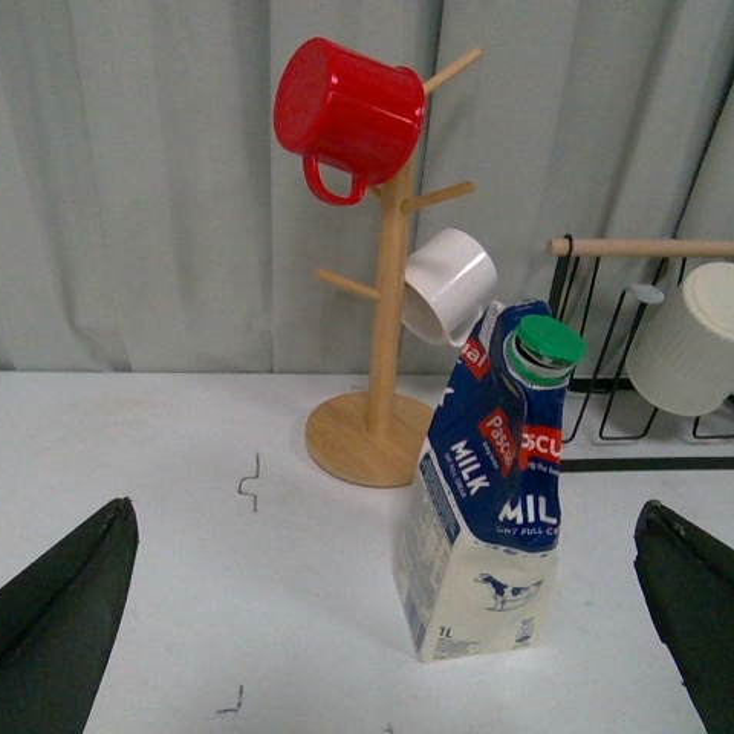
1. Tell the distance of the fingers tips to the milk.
roughly 219 mm
